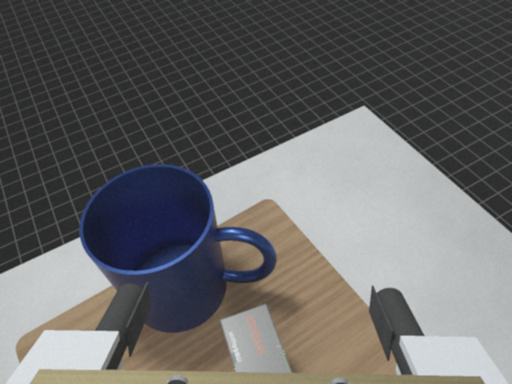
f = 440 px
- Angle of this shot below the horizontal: 51°
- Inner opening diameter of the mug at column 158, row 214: 86 millimeters
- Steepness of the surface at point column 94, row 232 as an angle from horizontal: 88°
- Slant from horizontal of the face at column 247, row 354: 0°
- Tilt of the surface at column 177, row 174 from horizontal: 88°
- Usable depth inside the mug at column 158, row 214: 101 millimeters
